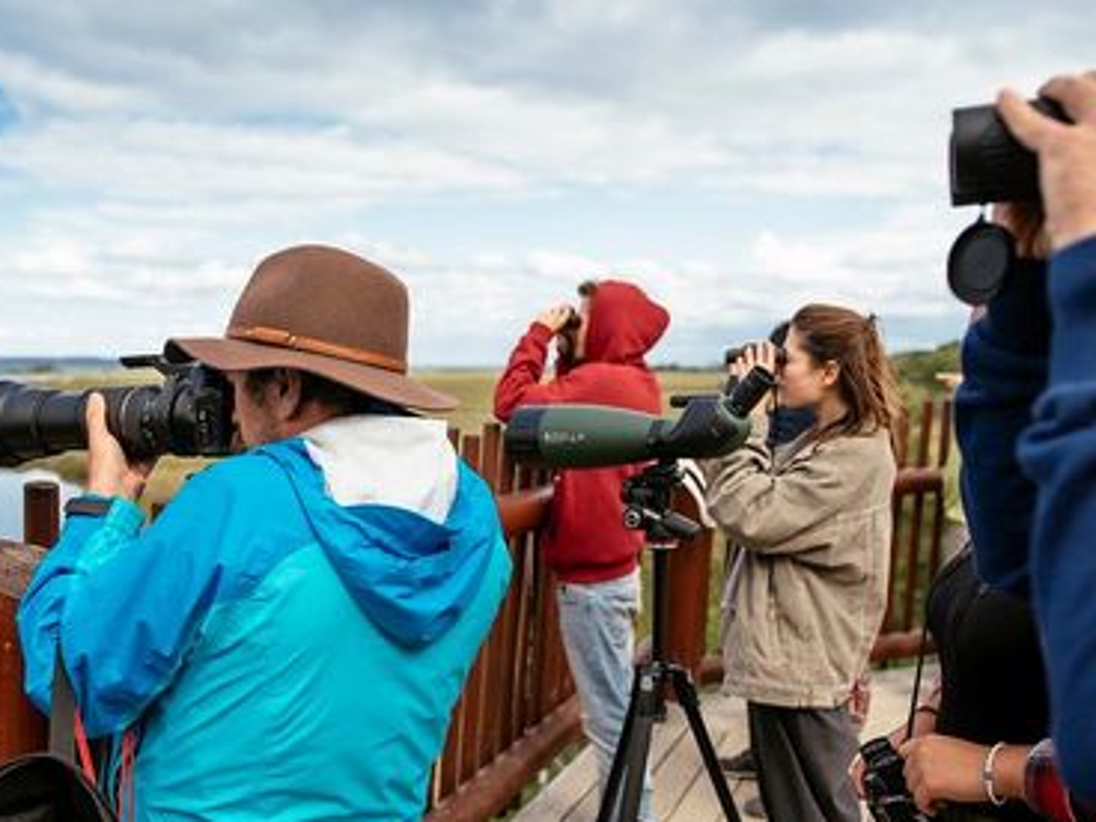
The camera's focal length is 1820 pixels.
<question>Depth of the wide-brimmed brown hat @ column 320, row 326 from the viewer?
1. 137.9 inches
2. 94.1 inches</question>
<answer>2.</answer>
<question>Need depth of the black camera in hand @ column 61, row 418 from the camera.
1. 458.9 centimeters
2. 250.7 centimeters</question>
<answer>2.</answer>
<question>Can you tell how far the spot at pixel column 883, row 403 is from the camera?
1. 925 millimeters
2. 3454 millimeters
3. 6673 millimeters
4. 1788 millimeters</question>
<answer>2.</answer>
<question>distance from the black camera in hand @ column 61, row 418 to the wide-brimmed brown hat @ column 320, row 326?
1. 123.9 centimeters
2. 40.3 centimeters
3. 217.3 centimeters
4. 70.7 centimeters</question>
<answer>2.</answer>
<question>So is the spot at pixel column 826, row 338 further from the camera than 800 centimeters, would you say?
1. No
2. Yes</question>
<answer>1.</answer>
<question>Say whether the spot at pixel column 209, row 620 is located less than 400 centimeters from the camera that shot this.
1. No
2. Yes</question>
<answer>2.</answer>
